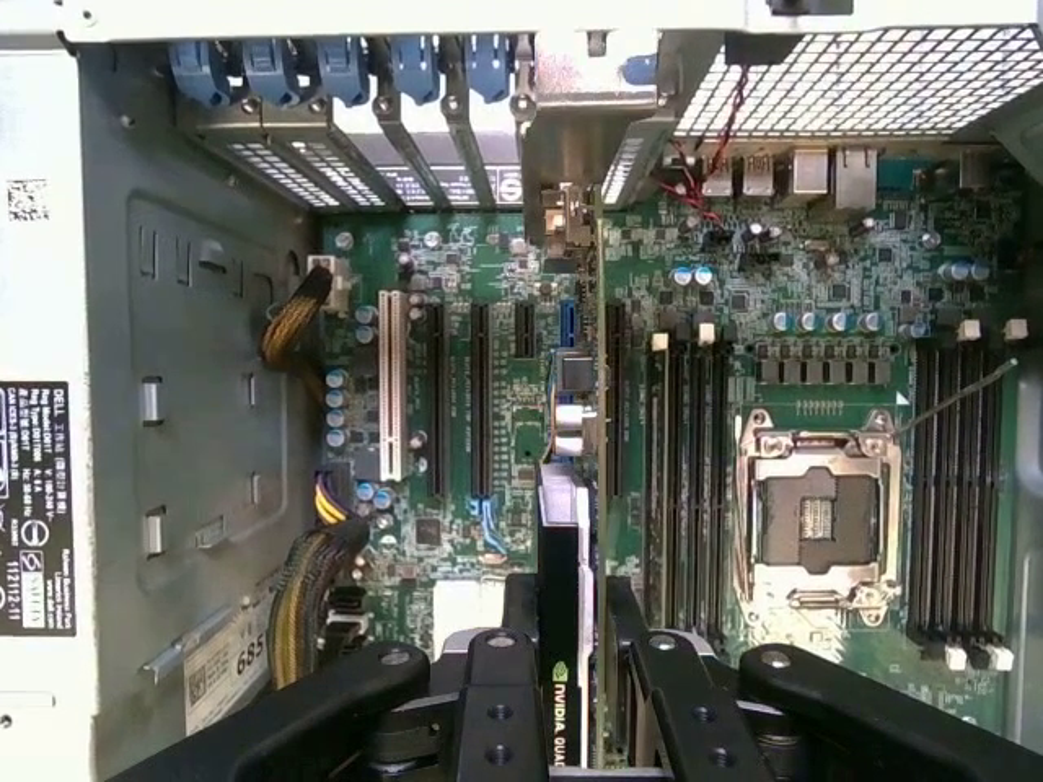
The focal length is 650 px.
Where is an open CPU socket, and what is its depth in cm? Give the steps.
Location: (817, 514)
Endpoints: (816, 607), (818, 431)
Span in the image = √((818 − 816)² + (607 − 431)²) = 176 px
Real span ≈ 8.2 cm
Distance = focal length × real span / span in the image = 650 × 8.2 / 176 = 30.3 cm
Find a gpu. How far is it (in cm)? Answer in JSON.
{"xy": [563, 546], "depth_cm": 13.6}
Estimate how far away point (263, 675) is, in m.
0.262
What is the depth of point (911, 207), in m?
0.290
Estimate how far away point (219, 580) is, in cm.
22.3
